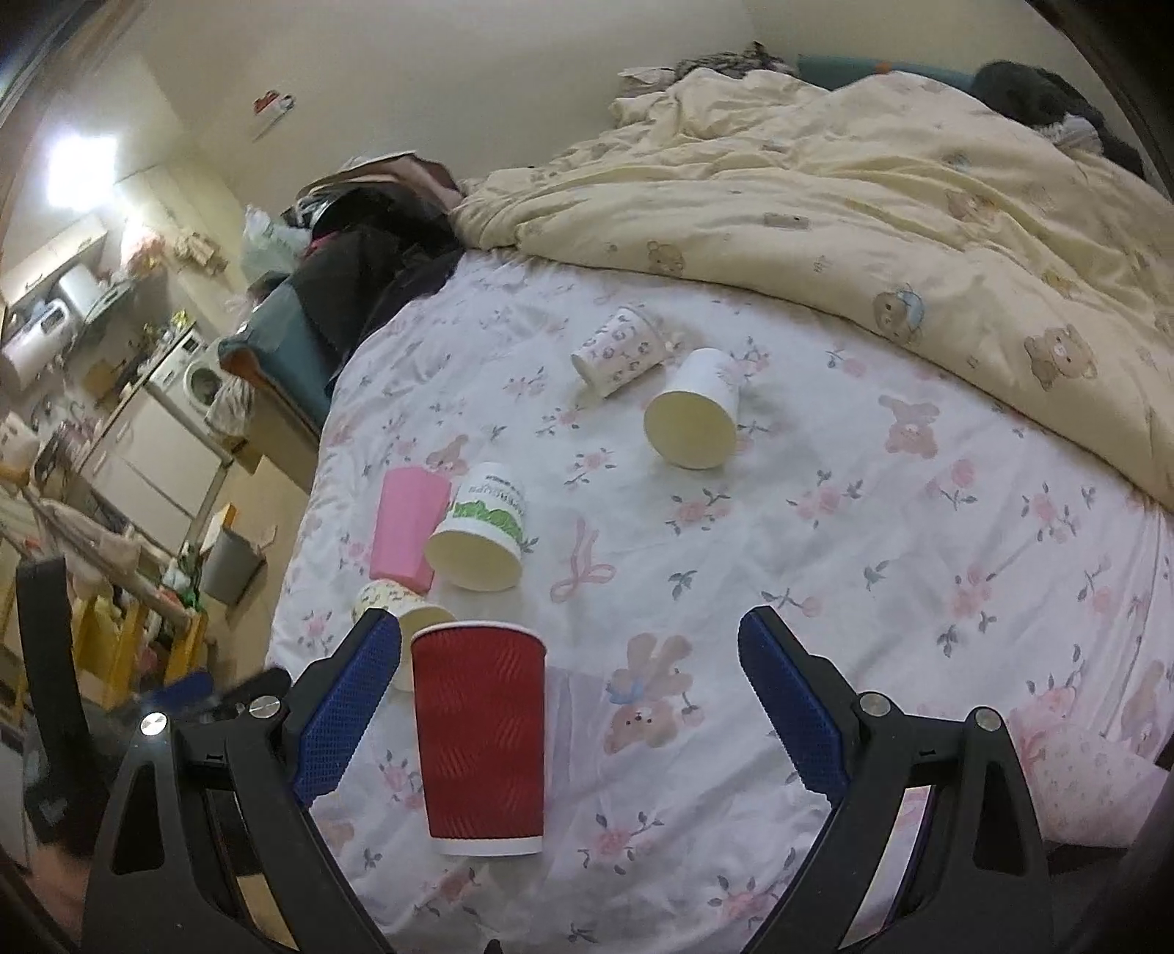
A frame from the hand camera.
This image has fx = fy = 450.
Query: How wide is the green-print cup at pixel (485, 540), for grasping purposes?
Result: approx. 6.4 cm
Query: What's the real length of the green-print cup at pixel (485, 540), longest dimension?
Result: approx. 9.9 cm
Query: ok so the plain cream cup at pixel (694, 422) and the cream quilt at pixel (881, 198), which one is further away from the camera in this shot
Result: the cream quilt
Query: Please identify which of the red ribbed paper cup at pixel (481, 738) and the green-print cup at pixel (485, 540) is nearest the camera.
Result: the red ribbed paper cup
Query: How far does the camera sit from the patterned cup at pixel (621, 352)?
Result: approx. 39.8 cm
